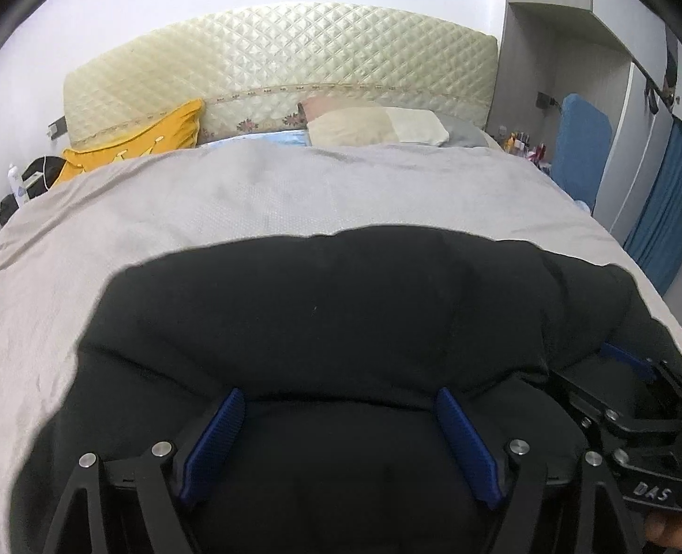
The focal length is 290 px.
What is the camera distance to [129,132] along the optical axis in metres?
0.752

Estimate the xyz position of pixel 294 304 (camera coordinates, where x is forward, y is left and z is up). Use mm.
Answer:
(117, 19, -11)

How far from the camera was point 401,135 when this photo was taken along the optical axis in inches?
28.76

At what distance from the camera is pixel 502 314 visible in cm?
11.5

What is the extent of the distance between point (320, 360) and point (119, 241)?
453 mm

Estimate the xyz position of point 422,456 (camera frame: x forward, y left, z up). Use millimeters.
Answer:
(86, -30, -64)

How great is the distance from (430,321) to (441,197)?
1.435 feet

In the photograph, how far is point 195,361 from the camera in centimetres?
11.1

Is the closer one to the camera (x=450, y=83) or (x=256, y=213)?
(x=256, y=213)

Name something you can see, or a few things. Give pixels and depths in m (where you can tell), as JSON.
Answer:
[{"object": "big black padded coat", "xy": [346, 311], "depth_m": 0.116}, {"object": "cream quilted headboard", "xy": [280, 63]}]

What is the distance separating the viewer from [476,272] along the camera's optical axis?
0.400ft

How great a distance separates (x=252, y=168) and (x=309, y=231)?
247 mm

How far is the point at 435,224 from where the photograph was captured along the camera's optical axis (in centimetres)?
42.5

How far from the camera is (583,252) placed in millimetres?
418

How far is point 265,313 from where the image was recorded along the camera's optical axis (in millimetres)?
115

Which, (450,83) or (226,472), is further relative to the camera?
(450,83)

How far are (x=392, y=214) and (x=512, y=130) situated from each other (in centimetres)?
115.7

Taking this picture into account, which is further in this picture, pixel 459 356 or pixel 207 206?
pixel 207 206
